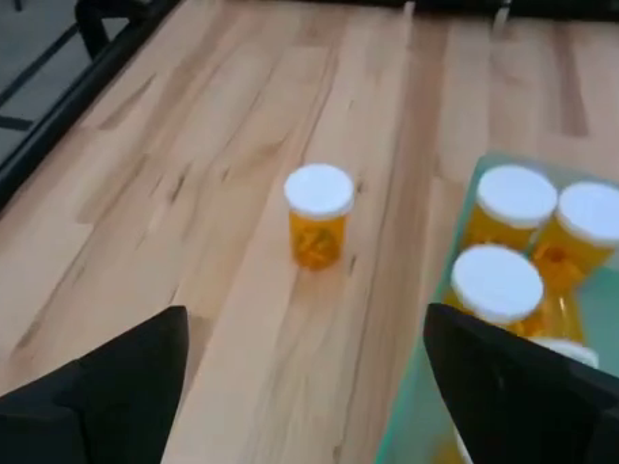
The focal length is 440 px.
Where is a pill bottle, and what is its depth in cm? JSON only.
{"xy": [597, 221], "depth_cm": 25.3}
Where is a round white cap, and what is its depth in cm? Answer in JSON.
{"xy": [516, 194], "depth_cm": 26.9}
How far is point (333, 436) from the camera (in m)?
0.258
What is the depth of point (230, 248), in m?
0.346
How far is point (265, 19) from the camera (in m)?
0.573
